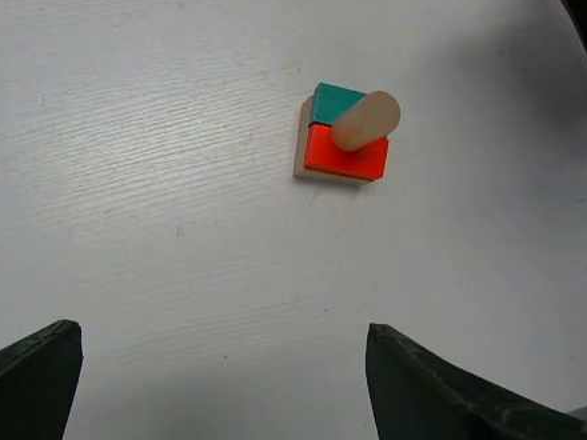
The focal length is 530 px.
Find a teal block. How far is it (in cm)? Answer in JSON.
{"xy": [334, 100], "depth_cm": 32.6}
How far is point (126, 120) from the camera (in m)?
0.347
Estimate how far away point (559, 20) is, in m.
0.383
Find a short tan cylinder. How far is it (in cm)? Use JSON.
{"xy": [372, 118], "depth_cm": 28.0}
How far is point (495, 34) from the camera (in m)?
0.377
